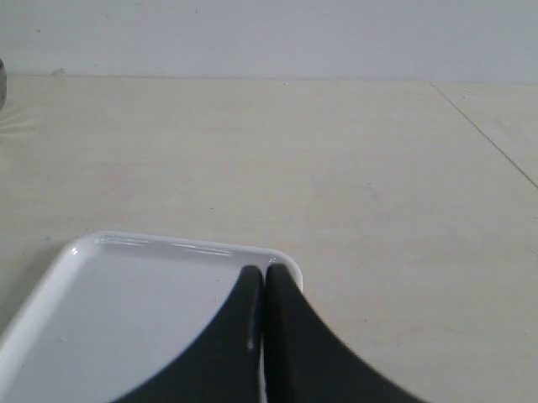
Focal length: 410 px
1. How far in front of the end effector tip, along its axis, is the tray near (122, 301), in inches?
6.4
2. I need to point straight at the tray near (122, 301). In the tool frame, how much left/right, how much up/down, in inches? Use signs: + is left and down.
[+4.2, +4.8]
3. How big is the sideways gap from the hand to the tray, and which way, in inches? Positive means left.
+4.2
